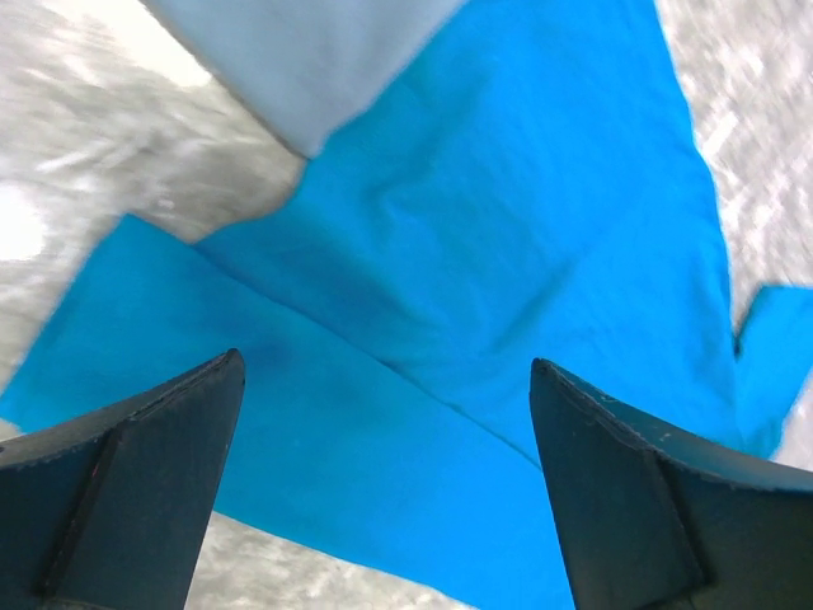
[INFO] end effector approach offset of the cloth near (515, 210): 0.126 meters
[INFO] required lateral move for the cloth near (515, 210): right
